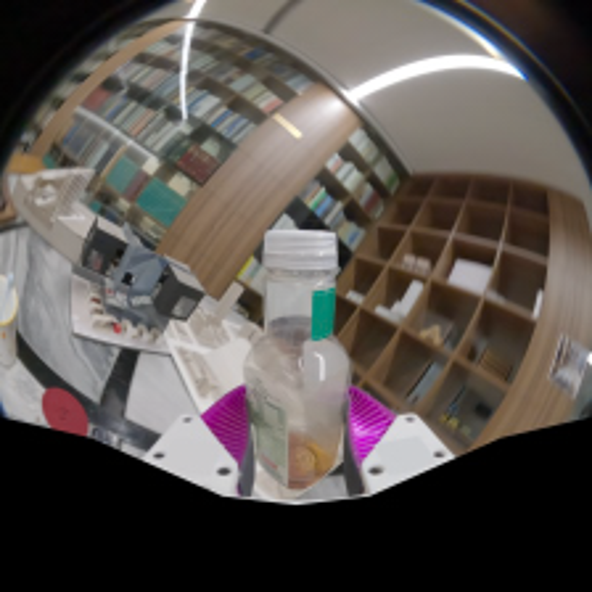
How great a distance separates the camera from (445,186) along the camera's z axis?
2248mm

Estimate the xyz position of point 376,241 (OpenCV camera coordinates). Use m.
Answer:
(0.972, -0.648, 2.636)

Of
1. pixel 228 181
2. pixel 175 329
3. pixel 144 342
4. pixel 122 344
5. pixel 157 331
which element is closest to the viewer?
pixel 122 344

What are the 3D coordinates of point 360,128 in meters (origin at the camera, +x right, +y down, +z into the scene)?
(0.782, -2.031, 2.175)

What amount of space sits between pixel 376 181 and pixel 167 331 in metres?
2.876

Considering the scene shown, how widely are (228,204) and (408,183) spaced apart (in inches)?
91.71

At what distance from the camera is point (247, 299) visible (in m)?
2.528

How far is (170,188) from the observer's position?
1.633 metres

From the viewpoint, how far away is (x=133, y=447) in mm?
206

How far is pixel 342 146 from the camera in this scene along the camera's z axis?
2.159 meters

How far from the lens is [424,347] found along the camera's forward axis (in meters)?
1.607

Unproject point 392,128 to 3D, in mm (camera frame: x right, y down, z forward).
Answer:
(1208, -2100, 2128)

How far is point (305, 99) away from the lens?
180.2 cm

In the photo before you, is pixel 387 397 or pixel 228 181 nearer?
pixel 387 397

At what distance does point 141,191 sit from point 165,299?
5.814 feet

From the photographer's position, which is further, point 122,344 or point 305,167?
point 305,167

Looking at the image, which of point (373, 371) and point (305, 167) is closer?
point (373, 371)

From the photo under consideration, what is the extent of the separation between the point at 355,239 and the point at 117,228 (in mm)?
2486

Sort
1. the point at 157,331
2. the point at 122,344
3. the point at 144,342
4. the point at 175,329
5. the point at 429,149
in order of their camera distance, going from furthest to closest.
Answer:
the point at 429,149 > the point at 175,329 > the point at 157,331 > the point at 144,342 > the point at 122,344

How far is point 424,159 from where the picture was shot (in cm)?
226.7

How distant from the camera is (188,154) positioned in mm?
1599

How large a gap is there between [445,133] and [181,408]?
3.010m

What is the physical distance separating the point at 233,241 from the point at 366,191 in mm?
1610
